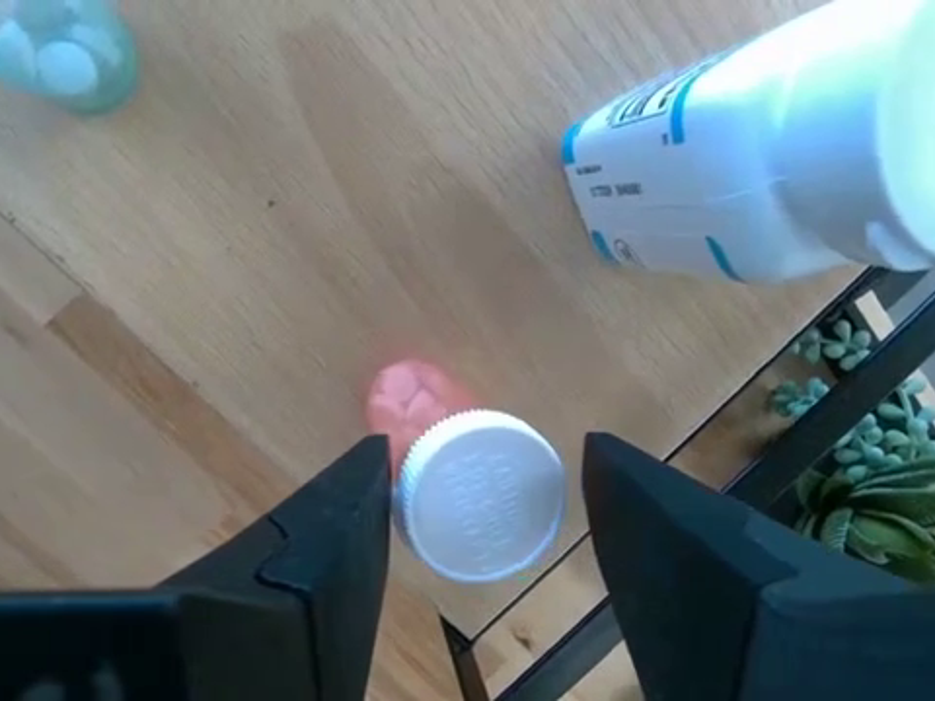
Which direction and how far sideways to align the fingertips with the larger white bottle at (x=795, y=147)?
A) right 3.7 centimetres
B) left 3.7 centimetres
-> A)
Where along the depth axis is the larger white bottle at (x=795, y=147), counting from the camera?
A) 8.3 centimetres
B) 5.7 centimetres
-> A)
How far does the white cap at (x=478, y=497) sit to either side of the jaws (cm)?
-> left 0.4 centimetres
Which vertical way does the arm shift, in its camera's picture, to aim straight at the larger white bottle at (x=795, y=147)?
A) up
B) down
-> A)
